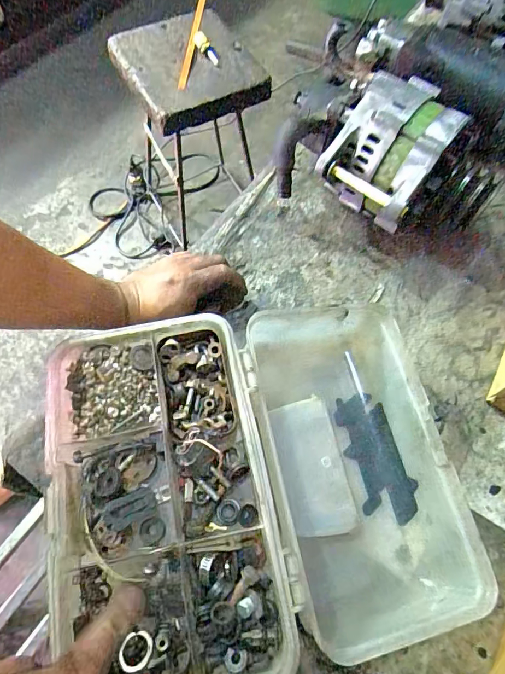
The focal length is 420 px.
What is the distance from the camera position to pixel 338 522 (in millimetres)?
392

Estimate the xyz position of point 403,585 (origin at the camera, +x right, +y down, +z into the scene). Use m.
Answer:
(0.139, 0.229, 0.386)

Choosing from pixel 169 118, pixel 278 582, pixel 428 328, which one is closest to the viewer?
pixel 278 582

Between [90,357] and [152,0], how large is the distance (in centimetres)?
248.0

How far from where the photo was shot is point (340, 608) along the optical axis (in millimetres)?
369

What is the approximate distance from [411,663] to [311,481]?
17.4 cm

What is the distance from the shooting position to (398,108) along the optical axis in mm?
455

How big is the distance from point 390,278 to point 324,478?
270 millimetres

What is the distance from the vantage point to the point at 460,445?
0.45 meters

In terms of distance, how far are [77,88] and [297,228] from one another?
123.2 centimetres

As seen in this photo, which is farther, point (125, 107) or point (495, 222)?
point (125, 107)

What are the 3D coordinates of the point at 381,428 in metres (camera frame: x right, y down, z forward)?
(0.138, 0.098, 0.449)

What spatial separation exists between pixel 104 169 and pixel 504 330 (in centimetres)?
122.8

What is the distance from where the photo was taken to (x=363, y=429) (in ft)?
1.48

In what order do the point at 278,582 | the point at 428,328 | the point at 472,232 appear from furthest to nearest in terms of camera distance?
the point at 472,232 > the point at 428,328 > the point at 278,582

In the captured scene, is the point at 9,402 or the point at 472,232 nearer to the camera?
the point at 472,232

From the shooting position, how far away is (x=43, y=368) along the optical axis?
3.460 feet

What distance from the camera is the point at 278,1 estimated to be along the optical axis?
162.1 centimetres

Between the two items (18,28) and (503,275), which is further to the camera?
(18,28)

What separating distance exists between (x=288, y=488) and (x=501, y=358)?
29.4 cm

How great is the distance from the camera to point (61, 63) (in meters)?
1.39

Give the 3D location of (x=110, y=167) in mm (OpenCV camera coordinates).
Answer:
(-443, -527, 1305)

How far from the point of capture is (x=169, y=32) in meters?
0.82
